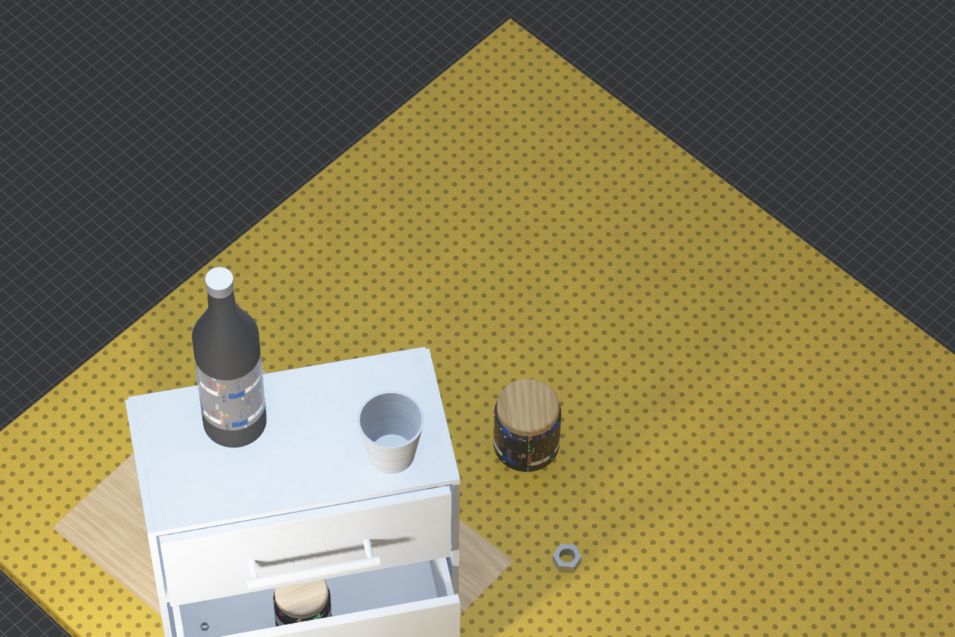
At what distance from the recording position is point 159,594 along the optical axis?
3596 mm

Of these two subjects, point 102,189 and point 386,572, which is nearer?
point 386,572

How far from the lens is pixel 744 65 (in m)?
5.333

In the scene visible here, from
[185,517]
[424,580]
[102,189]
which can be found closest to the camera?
[185,517]

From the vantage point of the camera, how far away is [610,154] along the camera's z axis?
13.759ft

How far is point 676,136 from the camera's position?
5.245m

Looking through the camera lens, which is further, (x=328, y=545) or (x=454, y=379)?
(x=454, y=379)

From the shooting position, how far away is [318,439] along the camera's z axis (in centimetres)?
354.1

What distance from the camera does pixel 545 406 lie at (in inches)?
151.37

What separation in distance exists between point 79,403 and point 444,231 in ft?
1.822

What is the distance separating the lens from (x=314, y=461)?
352.5cm

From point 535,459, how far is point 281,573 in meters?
0.475

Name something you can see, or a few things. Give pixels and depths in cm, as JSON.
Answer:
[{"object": "bottle", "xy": [228, 367], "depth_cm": 338.5}, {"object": "nut", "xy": [566, 551], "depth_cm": 383.8}]

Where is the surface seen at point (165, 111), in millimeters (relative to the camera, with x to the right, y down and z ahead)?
(-548, -363, 5264)

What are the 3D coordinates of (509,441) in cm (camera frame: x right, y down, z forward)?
(4.1, 15.8, 385.3)

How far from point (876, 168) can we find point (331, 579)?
1759 millimetres

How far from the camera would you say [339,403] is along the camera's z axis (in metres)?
3.568

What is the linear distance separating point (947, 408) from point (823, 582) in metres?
0.317
